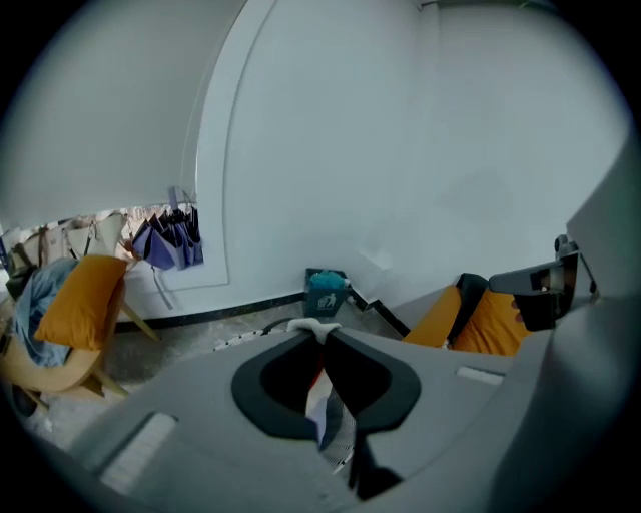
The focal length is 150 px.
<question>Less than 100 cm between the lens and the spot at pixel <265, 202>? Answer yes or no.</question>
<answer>Yes.</answer>
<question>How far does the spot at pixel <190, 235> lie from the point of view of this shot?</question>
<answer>46.8 cm.</answer>
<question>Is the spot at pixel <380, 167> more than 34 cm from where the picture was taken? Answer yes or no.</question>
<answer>Yes.</answer>
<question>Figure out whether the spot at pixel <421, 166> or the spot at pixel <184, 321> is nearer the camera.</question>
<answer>The spot at pixel <184, 321>.</answer>
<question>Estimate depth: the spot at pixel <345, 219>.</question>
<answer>87.6 cm.</answer>
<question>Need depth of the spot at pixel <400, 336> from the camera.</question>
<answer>94.5 cm.</answer>
